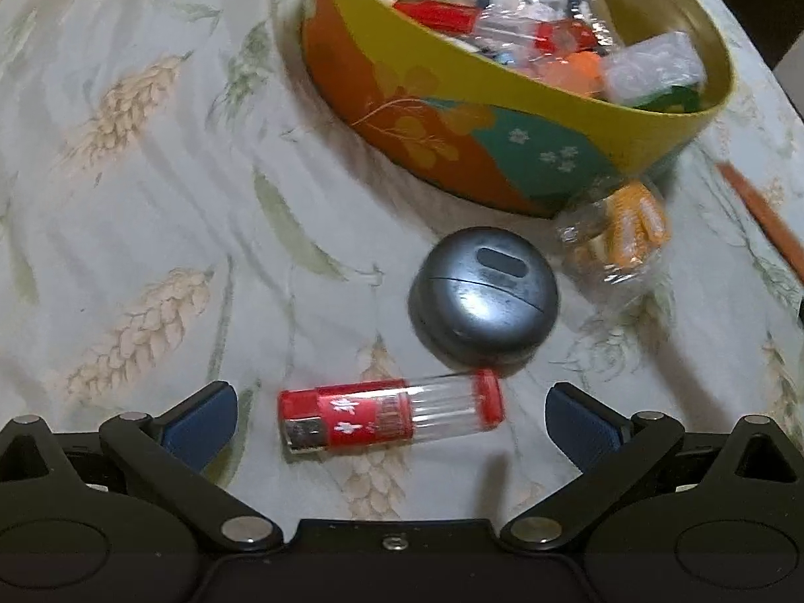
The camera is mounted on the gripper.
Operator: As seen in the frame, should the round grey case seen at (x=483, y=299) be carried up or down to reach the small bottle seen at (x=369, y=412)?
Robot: down
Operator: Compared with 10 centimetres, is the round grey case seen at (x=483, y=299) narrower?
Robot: yes
